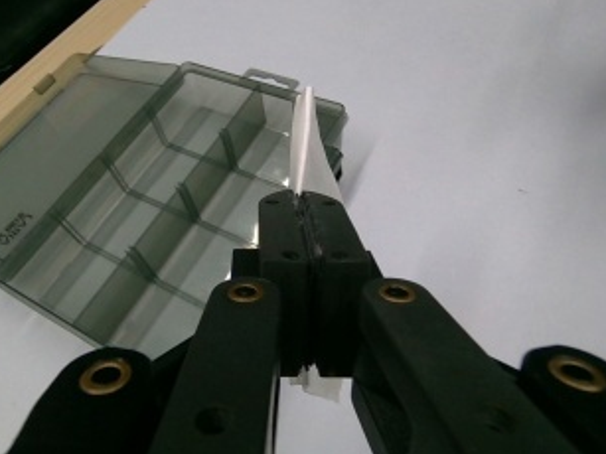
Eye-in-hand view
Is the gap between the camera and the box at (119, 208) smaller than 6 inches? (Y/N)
N
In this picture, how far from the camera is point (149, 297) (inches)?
roughly 10.0 inches
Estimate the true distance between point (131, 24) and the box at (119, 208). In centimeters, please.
roughly 22.7 centimeters
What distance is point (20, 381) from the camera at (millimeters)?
roughly 232 millimeters
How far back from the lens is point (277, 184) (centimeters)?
roughly 29.6 centimeters
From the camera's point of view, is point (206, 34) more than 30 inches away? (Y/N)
N
